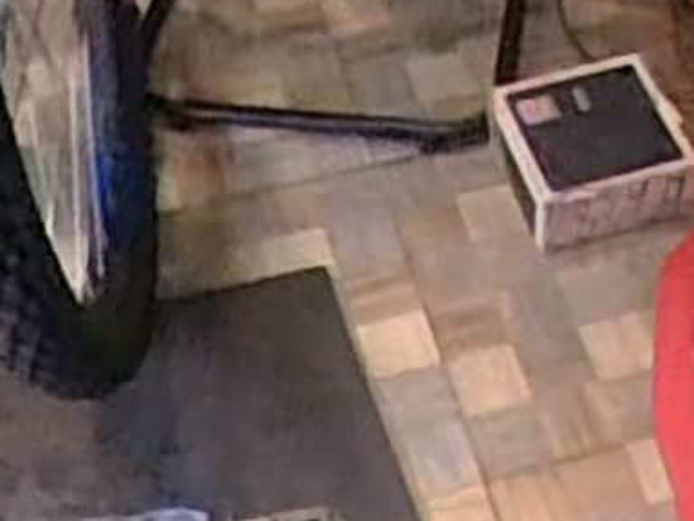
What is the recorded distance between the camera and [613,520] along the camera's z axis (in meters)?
1.181

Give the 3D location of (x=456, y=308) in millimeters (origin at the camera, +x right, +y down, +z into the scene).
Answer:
(108, 47, 1349)

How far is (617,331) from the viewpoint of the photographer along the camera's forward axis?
4.326ft

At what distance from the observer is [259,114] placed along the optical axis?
59.57 inches

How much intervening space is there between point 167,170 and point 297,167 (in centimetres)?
13.4

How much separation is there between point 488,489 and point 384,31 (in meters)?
0.570

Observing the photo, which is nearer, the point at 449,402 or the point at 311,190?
the point at 449,402

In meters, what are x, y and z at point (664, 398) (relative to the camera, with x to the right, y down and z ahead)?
(0.246, 0.107, 1.044)

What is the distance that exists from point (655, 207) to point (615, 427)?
9.97 inches

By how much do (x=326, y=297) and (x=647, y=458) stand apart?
36.8cm

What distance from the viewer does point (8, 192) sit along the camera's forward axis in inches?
33.68

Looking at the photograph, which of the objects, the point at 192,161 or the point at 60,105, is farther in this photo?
the point at 192,161

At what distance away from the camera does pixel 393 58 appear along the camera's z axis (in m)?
1.556

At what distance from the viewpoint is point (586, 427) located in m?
1.246

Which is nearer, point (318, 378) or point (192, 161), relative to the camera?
point (318, 378)

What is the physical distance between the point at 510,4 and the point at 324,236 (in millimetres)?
401

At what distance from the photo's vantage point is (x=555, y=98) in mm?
1419

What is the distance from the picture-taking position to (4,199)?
2.820 ft

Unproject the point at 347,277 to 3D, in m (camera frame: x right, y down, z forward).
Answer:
(0.002, 0.017, 1.390)

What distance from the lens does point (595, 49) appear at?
1573 millimetres

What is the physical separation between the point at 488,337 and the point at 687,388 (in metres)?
0.320
